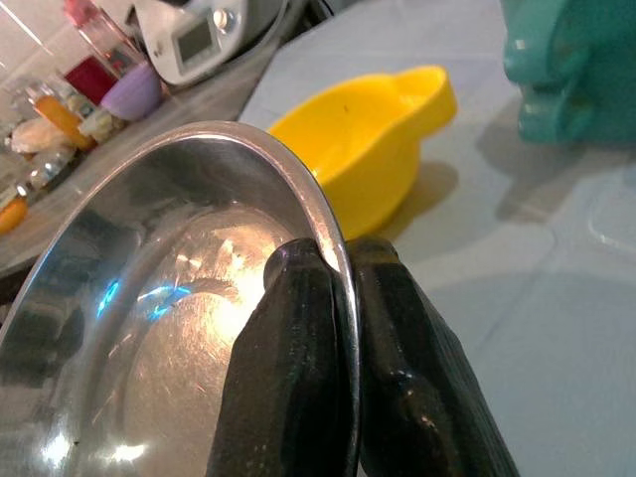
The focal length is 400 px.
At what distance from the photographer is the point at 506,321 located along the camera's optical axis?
142mm

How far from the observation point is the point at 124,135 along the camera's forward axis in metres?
0.879

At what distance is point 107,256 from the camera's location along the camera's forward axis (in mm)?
178

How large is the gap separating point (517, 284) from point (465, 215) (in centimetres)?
4.9

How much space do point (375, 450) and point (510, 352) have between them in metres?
0.092

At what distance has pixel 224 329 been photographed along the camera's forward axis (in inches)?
5.40

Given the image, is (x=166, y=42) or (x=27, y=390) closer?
(x=27, y=390)

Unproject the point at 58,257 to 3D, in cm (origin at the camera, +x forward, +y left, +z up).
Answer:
(17.6, 11.5, -1.0)

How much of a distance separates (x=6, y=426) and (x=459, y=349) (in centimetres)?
18.4

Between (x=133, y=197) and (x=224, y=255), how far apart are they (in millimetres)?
50

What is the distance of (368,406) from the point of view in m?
0.063

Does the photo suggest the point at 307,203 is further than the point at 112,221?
No

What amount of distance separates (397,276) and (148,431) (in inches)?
4.81

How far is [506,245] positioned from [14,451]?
21.2 cm

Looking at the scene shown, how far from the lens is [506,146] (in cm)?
20.4

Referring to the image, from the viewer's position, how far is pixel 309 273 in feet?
0.242

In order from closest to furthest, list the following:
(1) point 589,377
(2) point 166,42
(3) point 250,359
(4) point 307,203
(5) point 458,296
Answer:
(3) point 250,359
(4) point 307,203
(1) point 589,377
(5) point 458,296
(2) point 166,42

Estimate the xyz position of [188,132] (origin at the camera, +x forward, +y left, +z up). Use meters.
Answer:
(0.131, 0.043, 0.034)

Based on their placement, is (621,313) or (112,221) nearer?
(621,313)

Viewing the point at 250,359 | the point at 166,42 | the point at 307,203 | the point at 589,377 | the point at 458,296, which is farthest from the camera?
the point at 166,42

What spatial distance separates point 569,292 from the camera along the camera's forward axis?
0.137 meters

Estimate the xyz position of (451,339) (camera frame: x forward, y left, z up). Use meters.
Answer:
(0.065, -0.021, -0.017)

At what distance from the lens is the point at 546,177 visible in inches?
6.93
